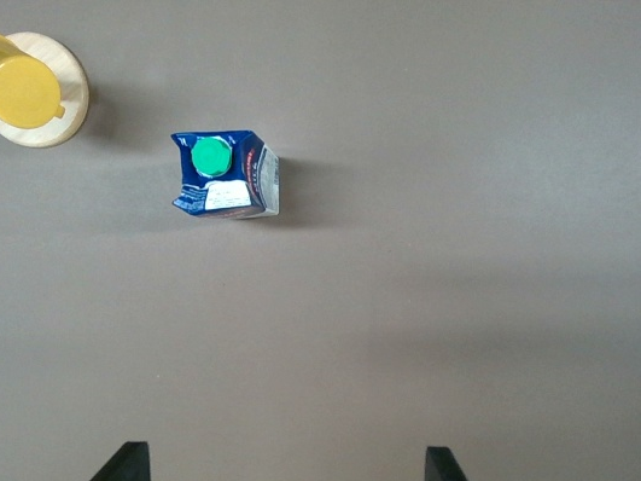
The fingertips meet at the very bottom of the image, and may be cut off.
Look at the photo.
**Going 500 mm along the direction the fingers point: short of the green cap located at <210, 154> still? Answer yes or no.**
No

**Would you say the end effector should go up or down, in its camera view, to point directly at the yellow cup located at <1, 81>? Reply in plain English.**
For the fingers to point right at the yellow cup located at <1, 81>, the wrist-cam view says move up.

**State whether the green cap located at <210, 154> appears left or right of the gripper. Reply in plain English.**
Relative to the gripper, the green cap located at <210, 154> is on the left.

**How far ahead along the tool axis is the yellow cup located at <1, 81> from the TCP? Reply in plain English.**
The remaining forward travel before the fingers are even with the yellow cup located at <1, 81> is 272 mm.

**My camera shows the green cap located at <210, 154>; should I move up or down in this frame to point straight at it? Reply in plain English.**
From the wrist cam's viewpoint, getting the tool on the green cap located at <210, 154> means going up.

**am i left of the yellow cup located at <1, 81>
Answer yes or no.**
No

